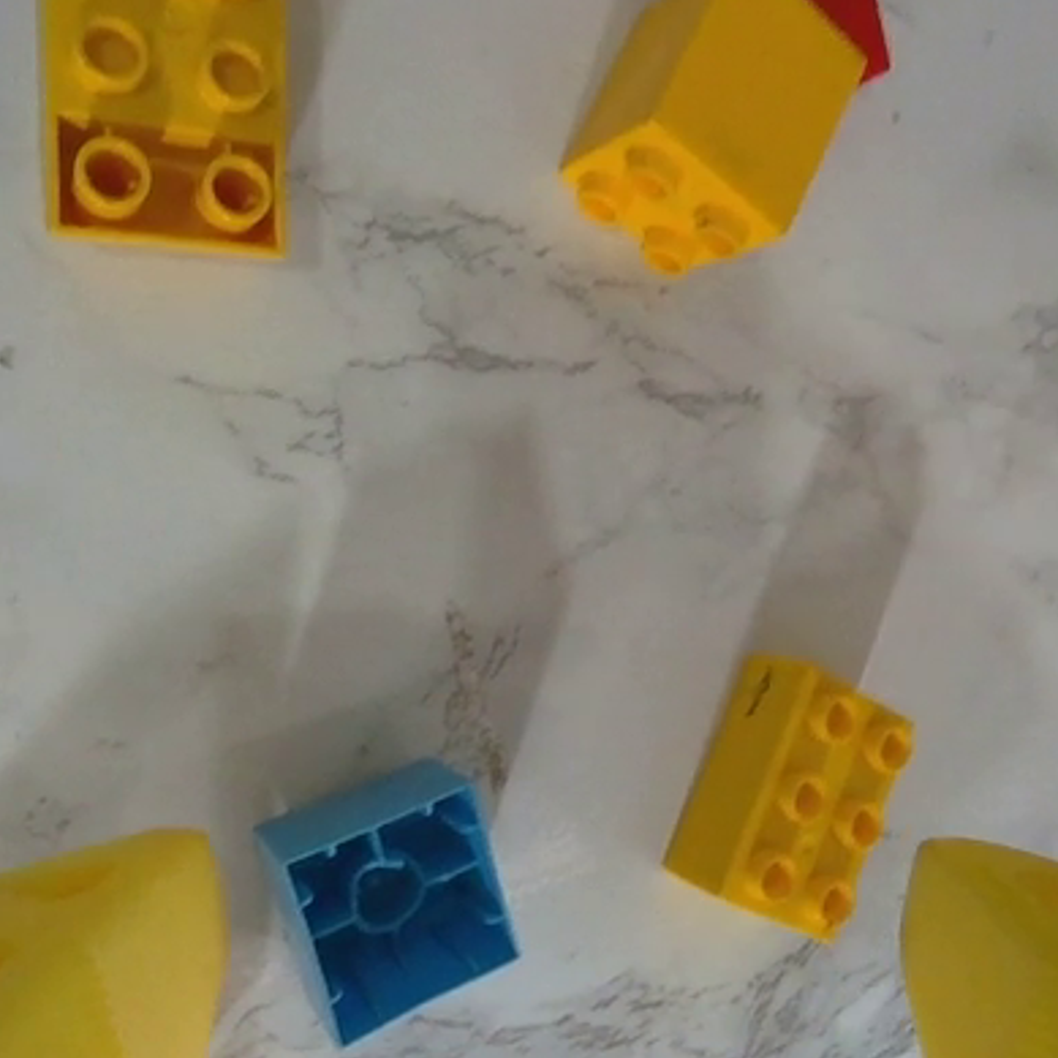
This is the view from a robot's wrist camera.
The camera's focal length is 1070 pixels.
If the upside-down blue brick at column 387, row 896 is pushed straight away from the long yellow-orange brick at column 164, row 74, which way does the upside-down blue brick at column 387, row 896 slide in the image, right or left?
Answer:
right
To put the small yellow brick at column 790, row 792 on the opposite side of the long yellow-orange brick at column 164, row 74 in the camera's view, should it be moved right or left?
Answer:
left
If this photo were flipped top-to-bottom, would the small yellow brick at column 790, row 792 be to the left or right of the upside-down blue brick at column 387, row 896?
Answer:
right
